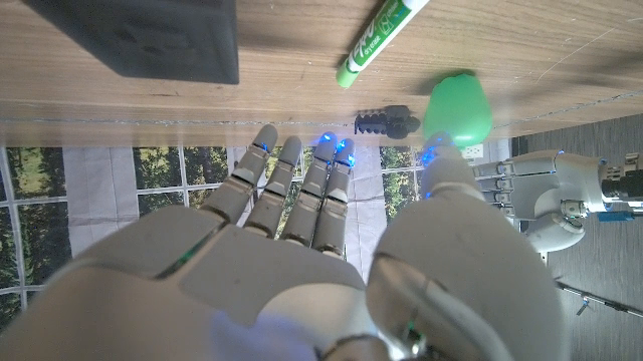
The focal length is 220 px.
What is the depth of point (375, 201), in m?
0.732
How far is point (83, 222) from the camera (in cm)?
55.8
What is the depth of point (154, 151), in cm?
58.6
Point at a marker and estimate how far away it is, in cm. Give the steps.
Position in the image: (380, 37)
Edges: (367, 26), (386, 44)
Size in pixels = √((386 − 367)² + (44 − 26)²) = 26 px
Physical size ≈ 1.7 cm
Distance = focal length × physical size ÷ size in pixels = 220 × 1.7 ÷ 26 = 14.4 cm
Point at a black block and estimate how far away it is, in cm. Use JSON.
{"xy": [151, 40], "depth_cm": 8.0}
